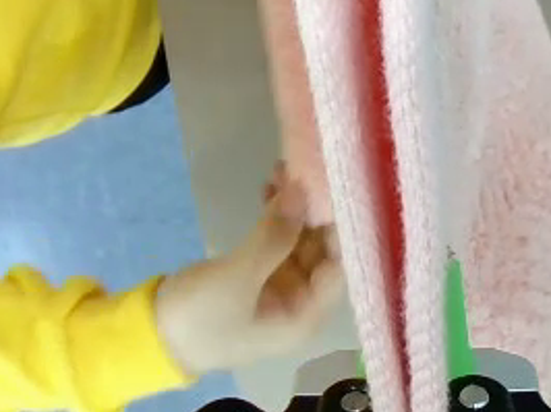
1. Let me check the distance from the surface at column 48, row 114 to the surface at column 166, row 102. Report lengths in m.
around 1.062 meters
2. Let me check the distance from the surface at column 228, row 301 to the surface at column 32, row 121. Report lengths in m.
around 0.262 meters
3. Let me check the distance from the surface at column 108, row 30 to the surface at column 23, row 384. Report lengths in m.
around 0.279 meters
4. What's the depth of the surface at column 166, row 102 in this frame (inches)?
around 64.2 inches
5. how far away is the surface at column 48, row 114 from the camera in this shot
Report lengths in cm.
around 58.1 centimeters
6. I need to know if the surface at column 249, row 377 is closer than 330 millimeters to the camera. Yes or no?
no
